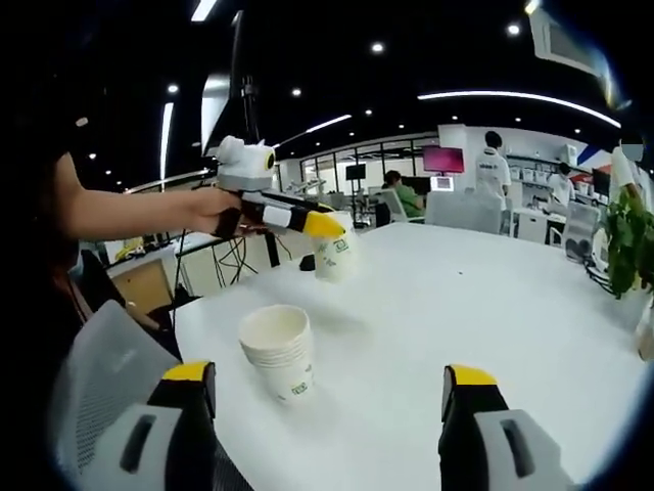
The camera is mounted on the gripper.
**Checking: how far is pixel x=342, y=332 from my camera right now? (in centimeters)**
34.5

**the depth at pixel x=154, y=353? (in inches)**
9.2

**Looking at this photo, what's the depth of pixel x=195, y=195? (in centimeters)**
24.1

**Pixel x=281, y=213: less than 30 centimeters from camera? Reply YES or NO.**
YES.

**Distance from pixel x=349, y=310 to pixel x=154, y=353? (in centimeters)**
36.7

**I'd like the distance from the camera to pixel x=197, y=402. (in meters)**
0.060

